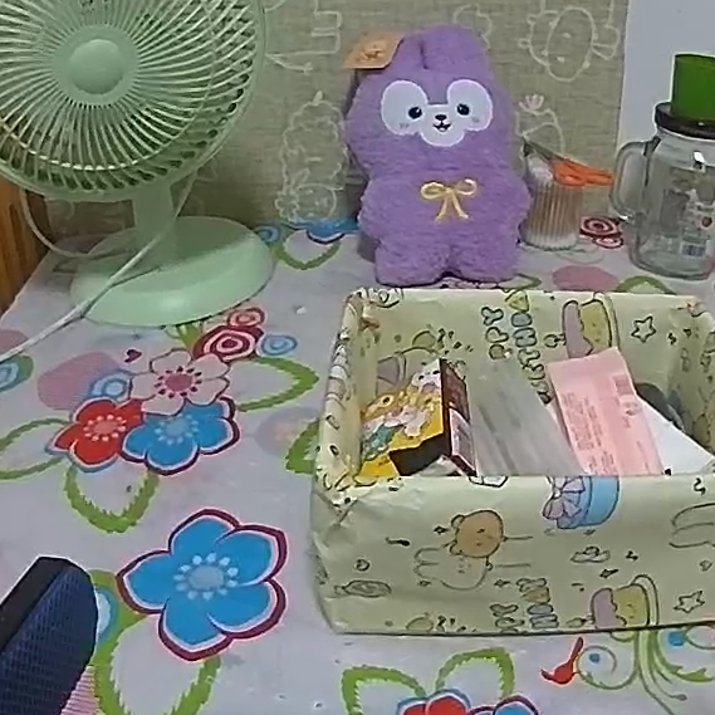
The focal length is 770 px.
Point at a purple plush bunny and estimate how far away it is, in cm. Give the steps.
Pixel: (432, 158)
Edges: (361, 169), (516, 147)
Apparent size = √((516 − 361)² + (169 − 147)²) = 157 px
True size ≈ 12.7 cm
Depth = focal length × true size / apparent size = 770 × 12.7 / 157 = 62.3 cm
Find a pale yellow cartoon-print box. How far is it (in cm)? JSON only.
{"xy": [554, 529], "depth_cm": 28.5}
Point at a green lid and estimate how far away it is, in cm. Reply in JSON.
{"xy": [703, 87], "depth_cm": 56.2}
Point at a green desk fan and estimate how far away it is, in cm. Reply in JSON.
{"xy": [106, 107], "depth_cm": 43.6}
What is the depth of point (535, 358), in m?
0.421
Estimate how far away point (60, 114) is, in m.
0.431
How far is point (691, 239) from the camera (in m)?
0.618
